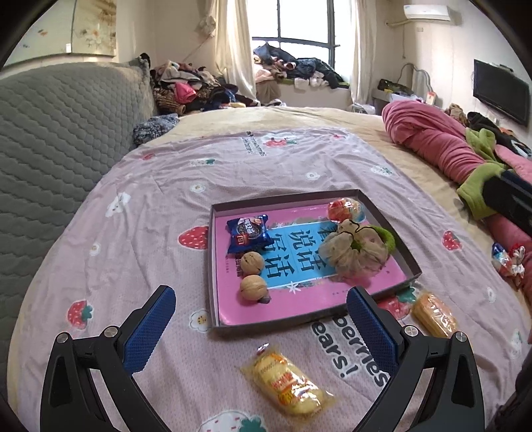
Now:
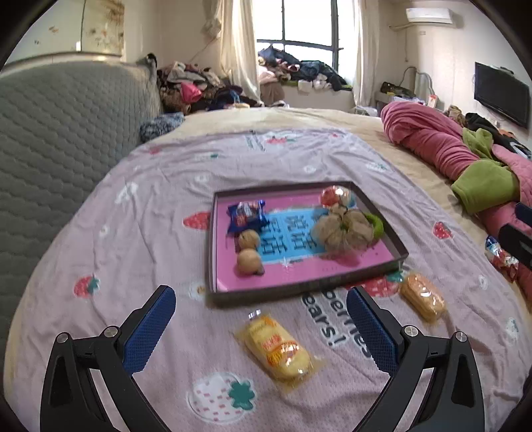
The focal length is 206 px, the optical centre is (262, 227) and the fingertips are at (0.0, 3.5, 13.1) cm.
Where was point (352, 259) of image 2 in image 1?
[364, 280]
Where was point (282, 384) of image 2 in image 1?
[294, 419]
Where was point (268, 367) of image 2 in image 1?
[278, 404]
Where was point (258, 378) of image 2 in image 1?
[268, 415]
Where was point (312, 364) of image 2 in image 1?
[325, 400]
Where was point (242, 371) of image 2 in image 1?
[252, 407]
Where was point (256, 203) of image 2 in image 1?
[258, 218]
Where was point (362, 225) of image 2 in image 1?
[375, 244]
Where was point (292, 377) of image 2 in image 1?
[305, 414]
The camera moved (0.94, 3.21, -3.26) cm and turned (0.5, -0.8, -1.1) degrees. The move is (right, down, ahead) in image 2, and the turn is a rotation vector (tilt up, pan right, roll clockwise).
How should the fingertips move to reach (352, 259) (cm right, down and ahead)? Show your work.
In image 1: (364, 280)
Lens distortion: too large to triangulate
Depth ≈ 30.0 cm
Right of the camera ≈ 14.1 cm
Down from the camera ≈ 5.0 cm
From the fingertips = (right, down, depth) - fingertips = (14.1, 5.0, 30.0) - (0.0, 3.5, 13.1) = (14.1, 1.5, 16.9) cm
Would the fingertips close on that exact spot? no
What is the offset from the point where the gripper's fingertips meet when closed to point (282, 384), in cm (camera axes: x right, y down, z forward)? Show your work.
In image 1: (294, 419)
Lens distortion: too large to triangulate
Depth ≈ 16.7 cm
Right of the camera ≈ 2.1 cm
Down from the camera ≈ 16.3 cm
From the fingertips = (right, down, depth) - fingertips = (2.1, 16.3, 16.7) - (0.0, 3.5, 13.1) = (2.1, 12.8, 3.6) cm
Would the fingertips close on that exact spot? no
